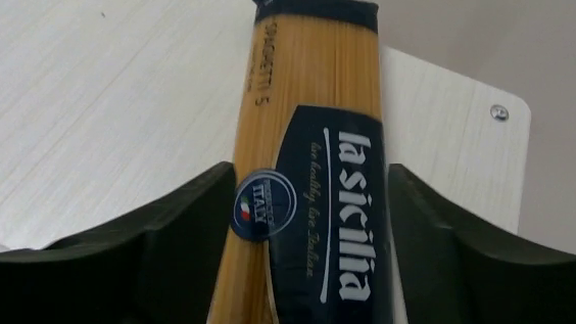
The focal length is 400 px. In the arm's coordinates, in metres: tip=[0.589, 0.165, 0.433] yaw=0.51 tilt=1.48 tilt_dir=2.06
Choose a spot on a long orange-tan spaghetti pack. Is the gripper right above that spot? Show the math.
Long orange-tan spaghetti pack: at (315, 82)
Spot straight below the gripper: (304, 195)
Offset right in the picture ~ 0.003 m
Offset up in the picture ~ 0.061 m
Picture right, in the arm's axes = (cos(yaw), sin(yaw)) = (cos(0.51), sin(0.51)) = (0.873, 0.488)
Picture up, in the arm's axes = (-sin(yaw), cos(yaw)) = (-0.488, 0.873)
Move = offset right * picture right + offset up * picture up = 0.003 * (0.873, 0.488) + 0.061 * (-0.488, 0.873) = (-0.027, 0.055) m
New position = tip + move = (0.589, 0.165) + (-0.027, 0.055) = (0.562, 0.220) m
Length of the move = sqrt((-0.027)**2 + 0.055**2) = 0.061 m
Lined up (within 0.02 m)? 0.061 >= 0.02, so no
